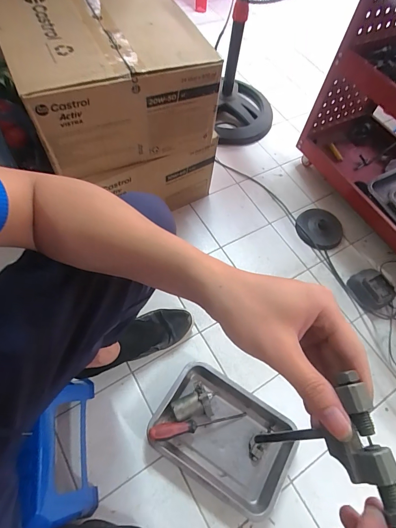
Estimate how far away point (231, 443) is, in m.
0.688
